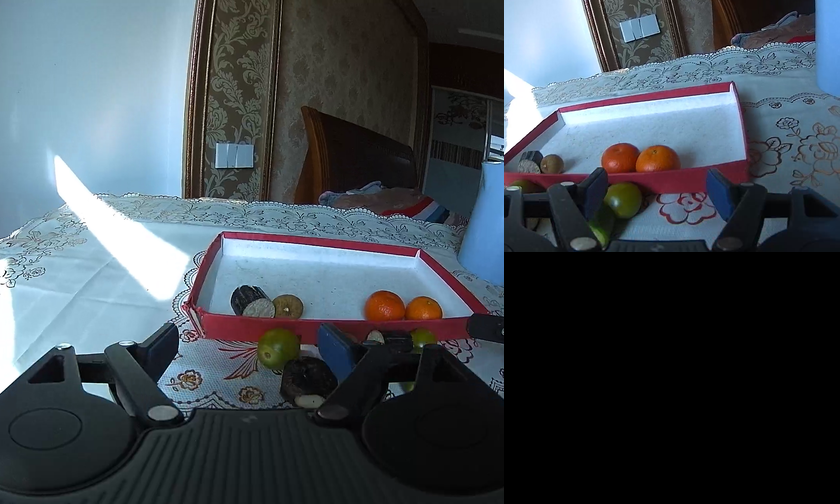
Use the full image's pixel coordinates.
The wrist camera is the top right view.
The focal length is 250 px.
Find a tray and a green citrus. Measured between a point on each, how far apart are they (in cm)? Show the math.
Tray: at (681, 182), depth ≈ 21.0 cm
Green citrus: at (624, 200), depth ≈ 19.9 cm
Gap in the image plane ≈ 5.0 cm
Depth gap = 21.0 − 19.9 = 1.1 cm
Straight-line distance = √(gap in the image plane² + depth gap²) = √(5.0² + 1.1²) = 5.1 cm
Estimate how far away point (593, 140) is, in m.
0.36
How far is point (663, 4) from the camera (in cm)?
105.4
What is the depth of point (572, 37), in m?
0.94
